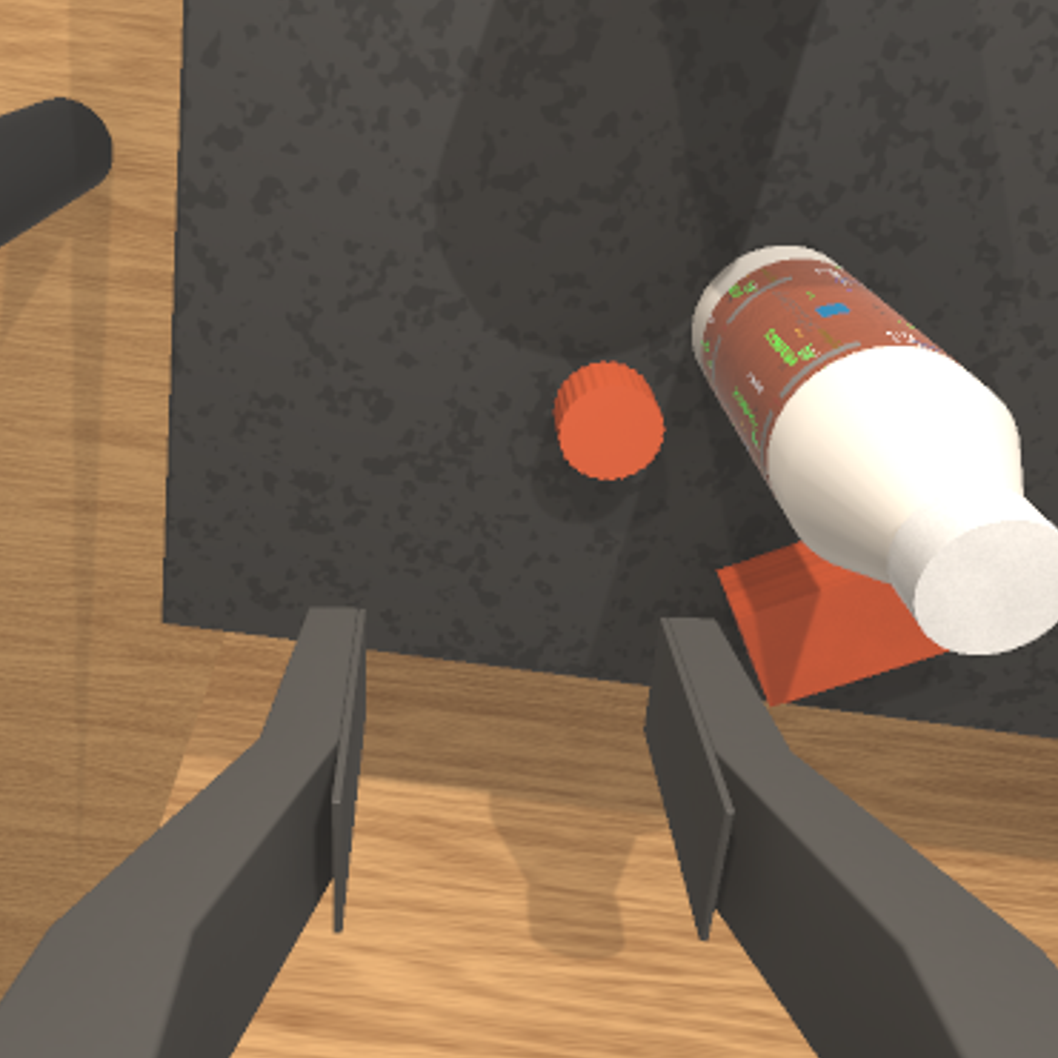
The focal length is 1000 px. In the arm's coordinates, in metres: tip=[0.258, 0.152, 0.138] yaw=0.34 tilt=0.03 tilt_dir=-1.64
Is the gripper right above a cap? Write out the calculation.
Cap: at (607, 421)
Where the gripper would land: (479, 230)
Offset right in the image ≈ 0.043 m
Offset up in the image ≈ -0.053 m
Image right, in the arm's axes = (cos(yaw), sin(yaw)) = (cos(0.34), sin(0.34)) = (0.943, 0.333)
Image up, in the arm's axes = (-sin(yaw), cos(yaw)) = (-0.333, 0.943)
Move = offset right × image right + offset up × image up = 0.043 × (0.943, 0.333) + (-0.053) × (-0.333, 0.943) = (0.058, -0.036) m
New position = tip + move = (0.258, 0.152) + (0.058, -0.036) = (0.316, 0.116) m
Distance to move = √(0.058² + (-0.036)²) = 0.068 m
Lined up (within 0.02 m)? 0.068 ≥ 0.02, so no
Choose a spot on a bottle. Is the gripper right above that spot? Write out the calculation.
Bottle: at (882, 450)
Where the gripper would land: (479, 230)
Offset right in the image ≈ 0.081 m
Offset up in the image ≈ -0.013 m
Image right, in the arm's axes = (cos(yaw), sin(yaw)) = (cos(0.34), sin(0.34)) = (0.943, 0.333)
Image up, in the arm's axes = (-sin(yaw), cos(yaw)) = (-0.333, 0.943)
Move = offset right × image right + offset up × image up = 0.081 × (0.943, 0.333) + (-0.013) × (-0.333, 0.943) = (0.081, 0.015) m
New position = tip + move = (0.258, 0.152) + (0.081, 0.015) = (0.339, 0.167) m
Distance to move = √(0.081² + 0.015²) = 0.082 m
Lined up (within 0.02 m)? 0.082 ≥ 0.02, so no
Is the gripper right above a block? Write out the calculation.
Block: at (819, 621)
Where the gripper would land: (479, 230)
Offset right in the image ≈ 0.118 m
Offset up in the image ≈ -0.118 m
Image right, in the arm's axes = (cos(yaw), sin(yaw)) = (cos(0.34), sin(0.34)) = (0.943, 0.333)
Image up, in the arm's axes = (-sin(yaw), cos(yaw)) = (-0.333, 0.943)
Move = offset right × image right + offset up × image up = 0.118 × (0.943, 0.333) + (-0.118) × (-0.333, 0.943) = (0.151, -0.072) m
New position = tip + move = (0.258, 0.152) + (0.151, -0.072) = (0.409, 0.080) m
Distance to move = √(0.151² + (-0.072)²) = 0.167 m
Lined up (within 0.02 m)? 0.167 ≥ 0.02, so no
